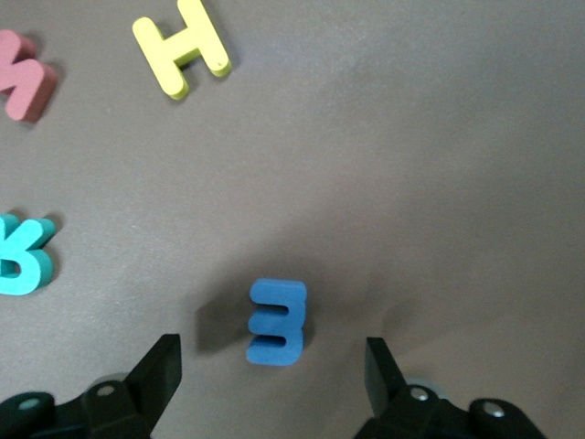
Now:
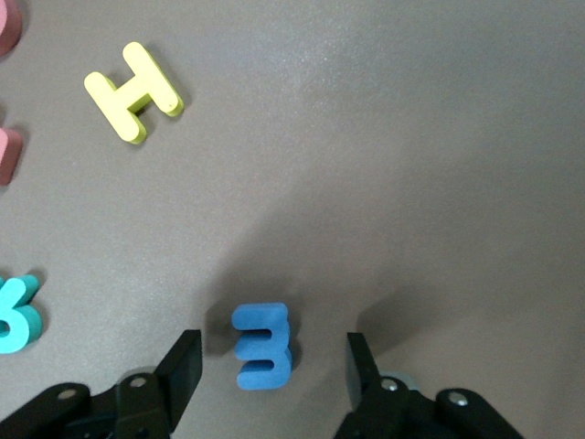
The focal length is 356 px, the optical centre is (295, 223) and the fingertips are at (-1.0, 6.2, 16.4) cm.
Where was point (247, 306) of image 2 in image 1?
[267, 281]
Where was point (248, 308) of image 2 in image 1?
[267, 283]
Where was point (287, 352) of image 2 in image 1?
[300, 332]
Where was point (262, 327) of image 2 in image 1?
[280, 304]
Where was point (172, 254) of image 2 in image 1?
[197, 218]
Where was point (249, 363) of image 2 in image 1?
[261, 337]
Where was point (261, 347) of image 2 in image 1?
[275, 323]
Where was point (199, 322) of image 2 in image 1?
[214, 290]
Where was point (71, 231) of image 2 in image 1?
[96, 180]
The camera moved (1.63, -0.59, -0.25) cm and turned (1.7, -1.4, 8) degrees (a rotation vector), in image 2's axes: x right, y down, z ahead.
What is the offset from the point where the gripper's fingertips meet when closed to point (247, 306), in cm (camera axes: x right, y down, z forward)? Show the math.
Match in image 1: (267, 281)
Lens distortion: small
With the camera's turn undone = (267, 281) rotated by (-1.7, 1.4, -8) degrees = (285, 295)
Shift in x = 285 - 247 = 38 px
Pixels from centre = 285 - 295 = -10 px
Depth = (focal length * move right - pixels from centre * move ahead) / shift = (356 * 1.63 - (-10) * (-0.25)) / 38 = (580.28 - 2.5) / 38 = 577.78 / 38 = 15.2 cm
Right of the camera = (x - centre x) * depth / focal length = (247 - 295) * 15.2 / 356 = -2.0 cm
Down from the camera = (y - centre y) * depth / focal length = (306 - 223) * 15.2 / 356 = 3.5 cm
Offset = (right, down, depth) - fingertips = (-2.0, 3.5, 15.2) - (-1.0, 6.2, 16.4) = (-1.0, -2.7, -1.2) cm
Would the fingertips close on that exact spot? no
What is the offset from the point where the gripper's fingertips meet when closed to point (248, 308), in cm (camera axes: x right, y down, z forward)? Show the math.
Match in image 1: (267, 283)
Lens distortion: small
With the camera's turn undone = (267, 283) rotated by (-1.7, 1.4, -8) degrees = (285, 297)
Shift in x = 285 - 248 = 37 px
Pixels from centre = 285 - 295 = -10 px
Depth = (focal length * move right - pixels from centre * move ahead) / shift = (356 * 1.63 - (-10) * (-0.25)) / 37 = (580.28 - 2.5) / 37 = 577.78 / 37 = 15.6 cm
Right of the camera = (x - centre x) * depth / focal length = (248 - 295) * 15.6 / 356 = -2.1 cm
Down from the camera = (y - centre y) * depth / focal length = (308 - 223) * 15.6 / 356 = 3.7 cm
Offset = (right, down, depth) - fingertips = (-2.1, 3.7, 15.6) - (-1.0, 6.2, 16.4) = (-1.1, -2.5, -0.8) cm
Would the fingertips close on that exact spot? no
